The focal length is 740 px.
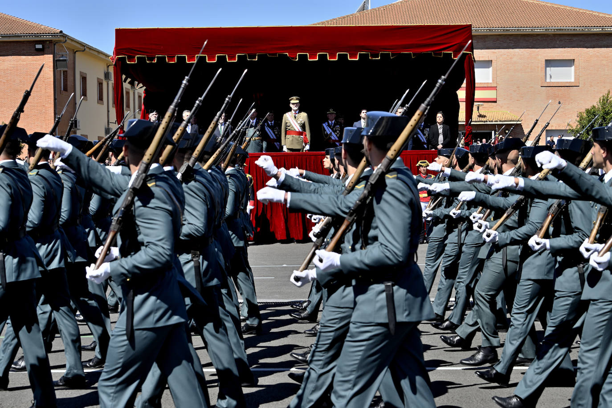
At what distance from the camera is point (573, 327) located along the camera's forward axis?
523 centimetres

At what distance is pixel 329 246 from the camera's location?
407cm

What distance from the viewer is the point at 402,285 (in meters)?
3.91

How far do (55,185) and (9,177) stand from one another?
3.75 ft

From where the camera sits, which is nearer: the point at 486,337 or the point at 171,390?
the point at 171,390

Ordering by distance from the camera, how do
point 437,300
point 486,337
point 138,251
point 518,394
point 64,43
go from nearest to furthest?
1. point 138,251
2. point 518,394
3. point 486,337
4. point 437,300
5. point 64,43

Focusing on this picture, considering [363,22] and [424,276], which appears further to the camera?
[363,22]

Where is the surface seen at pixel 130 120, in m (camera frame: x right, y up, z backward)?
(-0.99, 0.47, -4.20)

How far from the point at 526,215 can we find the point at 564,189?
81.1 inches

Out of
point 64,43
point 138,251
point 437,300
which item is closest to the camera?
point 138,251

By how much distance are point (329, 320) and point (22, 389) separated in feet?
9.06

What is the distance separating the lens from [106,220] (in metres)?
9.21

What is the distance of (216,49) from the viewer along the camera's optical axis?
1517 centimetres

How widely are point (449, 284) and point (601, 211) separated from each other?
4.07 m

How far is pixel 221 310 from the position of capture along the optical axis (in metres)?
5.71

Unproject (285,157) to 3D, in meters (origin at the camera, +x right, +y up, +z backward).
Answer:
(-0.43, 1.00, -15.76)

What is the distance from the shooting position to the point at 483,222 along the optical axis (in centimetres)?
650

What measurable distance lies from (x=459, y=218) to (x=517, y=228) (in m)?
1.83

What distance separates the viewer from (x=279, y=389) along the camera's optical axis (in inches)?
236

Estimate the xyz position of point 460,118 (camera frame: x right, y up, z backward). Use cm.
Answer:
(767, 422, -3678)

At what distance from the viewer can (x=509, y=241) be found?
626 centimetres

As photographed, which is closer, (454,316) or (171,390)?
(171,390)

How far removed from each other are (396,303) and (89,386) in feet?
10.8
